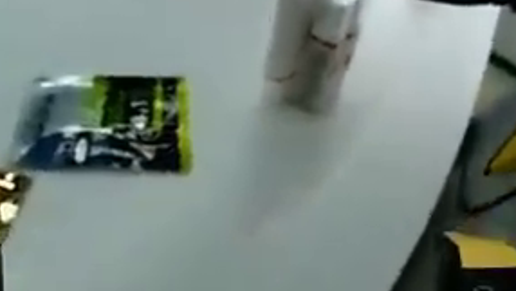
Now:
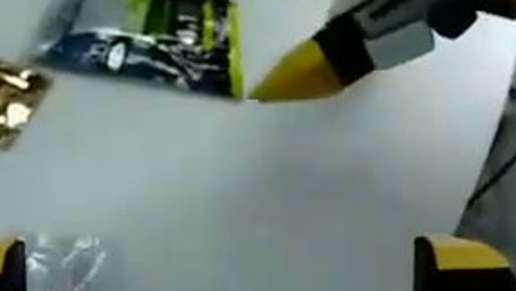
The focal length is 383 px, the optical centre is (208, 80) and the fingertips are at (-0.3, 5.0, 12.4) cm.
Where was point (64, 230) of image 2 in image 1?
out of view
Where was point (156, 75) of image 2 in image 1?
[114, 162]
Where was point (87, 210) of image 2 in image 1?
[68, 280]
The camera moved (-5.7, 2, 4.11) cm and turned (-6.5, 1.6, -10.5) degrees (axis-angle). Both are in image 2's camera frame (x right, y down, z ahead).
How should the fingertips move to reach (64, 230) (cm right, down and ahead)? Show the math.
Match in image 1: out of view, so can't triangulate
Depth by eye: about 17.6 cm
Right of the camera: about -7.5 cm
Down from the camera: about 7.7 cm
Offset = (right, down, depth) - fingertips = (-7.5, 7.7, 17.6) - (-0.3, 5.0, 12.4) = (-7.2, 2.7, 5.2) cm
Would the fingertips close on that exact spot? no
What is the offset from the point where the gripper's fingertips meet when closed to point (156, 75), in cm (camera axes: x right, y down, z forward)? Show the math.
Match in image 1: (114, 162)
Lens distortion: too large to triangulate
Depth by eye: about 26.4 cm
Right of the camera = (x - centre x) * depth / focal length = (156 - 208) * 26.4 / 383 = -3.6 cm
Down from the camera = (y - centre y) * depth / focal length = (75 - 80) * 26.4 / 383 = -0.3 cm
Offset = (right, down, depth) - fingertips = (-3.6, -0.3, 26.4) - (-0.3, 5.0, 12.4) = (-3.3, -5.3, 14.0) cm
Would the fingertips close on that exact spot? no
